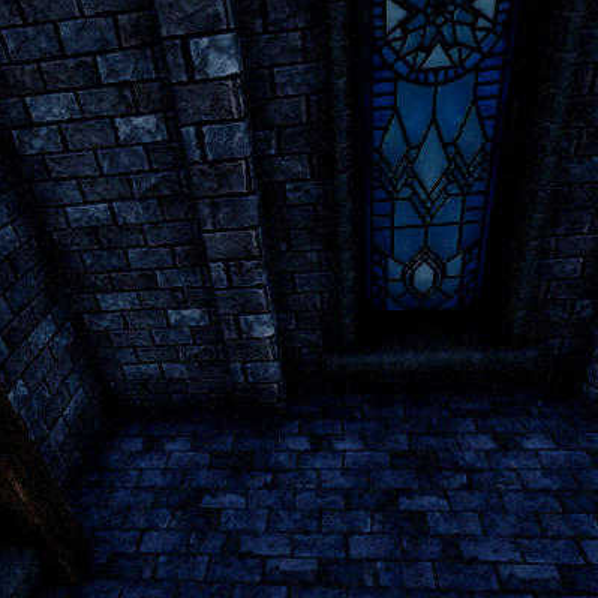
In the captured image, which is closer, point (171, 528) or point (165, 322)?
point (171, 528)

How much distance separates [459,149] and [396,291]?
125 centimetres

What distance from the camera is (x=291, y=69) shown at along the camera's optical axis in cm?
319

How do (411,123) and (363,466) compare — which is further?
(363,466)

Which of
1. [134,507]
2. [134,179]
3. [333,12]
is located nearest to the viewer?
[333,12]

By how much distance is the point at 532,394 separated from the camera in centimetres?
437

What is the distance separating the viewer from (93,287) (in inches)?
152

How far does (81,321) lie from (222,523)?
81.1 inches

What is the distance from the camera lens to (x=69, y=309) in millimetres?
3966

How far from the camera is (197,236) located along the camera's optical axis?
3591mm

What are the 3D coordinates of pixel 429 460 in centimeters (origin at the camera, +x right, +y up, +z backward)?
(103, -130, -382)

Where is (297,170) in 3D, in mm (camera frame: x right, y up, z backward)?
(-23, 921, -3516)

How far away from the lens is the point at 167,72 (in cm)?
304

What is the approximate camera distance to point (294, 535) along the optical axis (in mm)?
3333

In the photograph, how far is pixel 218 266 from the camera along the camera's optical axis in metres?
3.63

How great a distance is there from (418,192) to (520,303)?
1.18 meters

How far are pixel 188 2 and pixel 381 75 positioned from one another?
135cm

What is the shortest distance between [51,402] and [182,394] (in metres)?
1.16

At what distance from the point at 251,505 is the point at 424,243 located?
8.20 feet

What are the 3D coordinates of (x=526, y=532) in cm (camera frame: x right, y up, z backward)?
(153, -159, -325)

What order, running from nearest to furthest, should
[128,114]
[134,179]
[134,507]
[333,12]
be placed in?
1. [333,12]
2. [128,114]
3. [134,179]
4. [134,507]

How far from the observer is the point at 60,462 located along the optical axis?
369cm

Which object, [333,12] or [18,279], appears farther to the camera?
[18,279]
